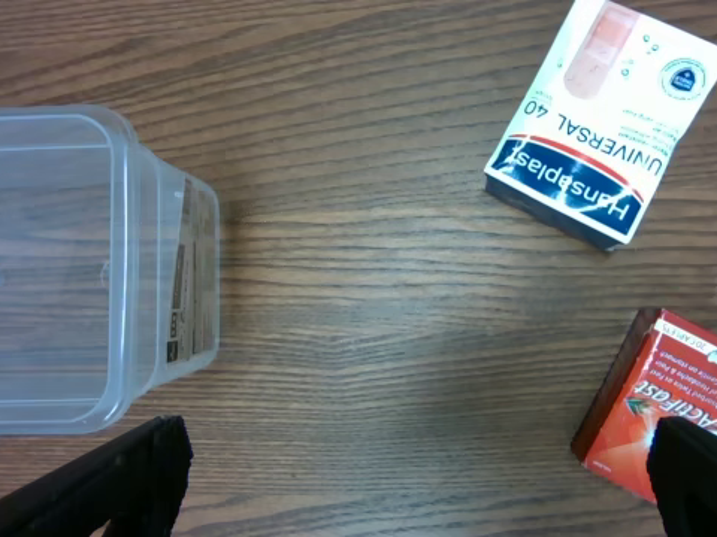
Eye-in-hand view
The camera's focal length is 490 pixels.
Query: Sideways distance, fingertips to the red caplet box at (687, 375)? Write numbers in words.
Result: Right: thirteen centimetres
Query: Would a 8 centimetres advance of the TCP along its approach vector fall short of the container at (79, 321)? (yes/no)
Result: Yes
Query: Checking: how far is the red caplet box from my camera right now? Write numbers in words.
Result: Twenty-three centimetres
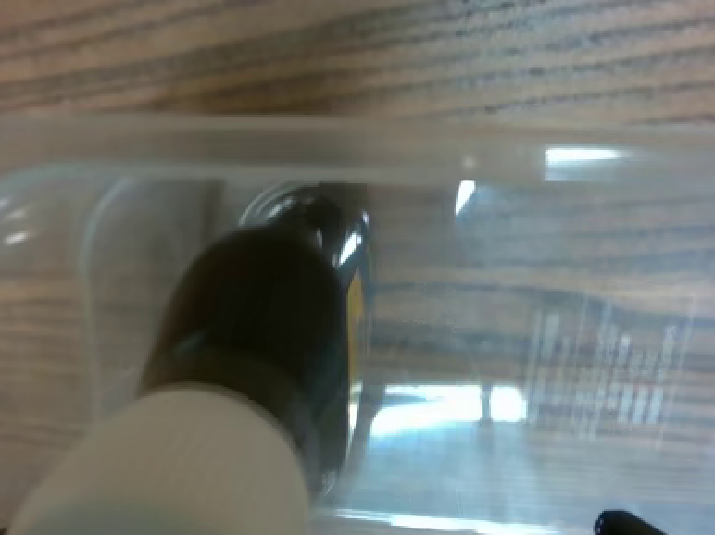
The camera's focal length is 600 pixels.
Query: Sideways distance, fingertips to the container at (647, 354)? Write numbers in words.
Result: Right: nine centimetres
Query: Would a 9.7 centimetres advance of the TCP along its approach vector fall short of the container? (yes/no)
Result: No
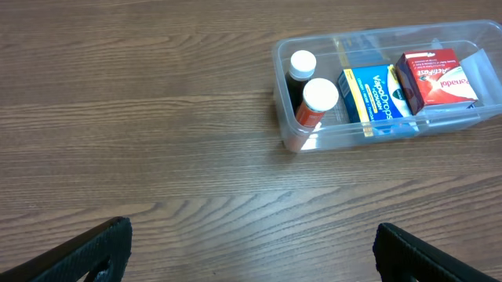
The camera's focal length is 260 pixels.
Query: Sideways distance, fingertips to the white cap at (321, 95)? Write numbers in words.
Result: Right: seven centimetres
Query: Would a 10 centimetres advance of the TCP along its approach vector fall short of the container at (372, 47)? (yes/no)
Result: Yes
